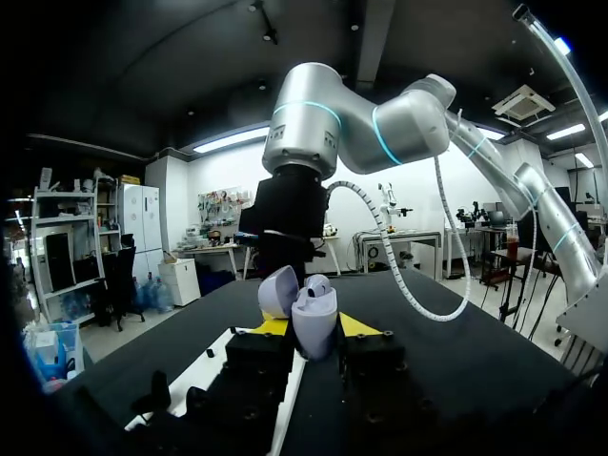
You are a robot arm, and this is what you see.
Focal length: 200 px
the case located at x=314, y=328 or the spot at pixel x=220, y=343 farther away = The spot at pixel x=220, y=343
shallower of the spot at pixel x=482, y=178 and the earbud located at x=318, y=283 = The earbud located at x=318, y=283
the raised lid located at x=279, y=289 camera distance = 10 cm
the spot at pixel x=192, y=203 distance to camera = 350 cm
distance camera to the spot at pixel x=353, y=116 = 24 cm
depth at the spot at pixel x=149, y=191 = 266 cm
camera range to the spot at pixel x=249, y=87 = 260 cm
